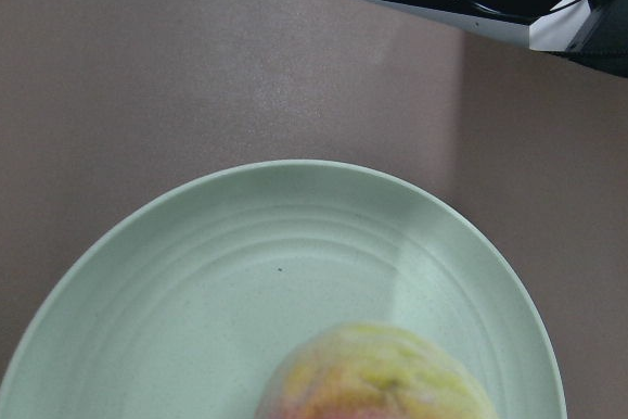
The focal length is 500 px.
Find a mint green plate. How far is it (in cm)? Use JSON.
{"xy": [148, 355], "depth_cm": 20.1}
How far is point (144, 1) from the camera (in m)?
0.23
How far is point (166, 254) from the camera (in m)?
0.20
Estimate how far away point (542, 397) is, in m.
0.23
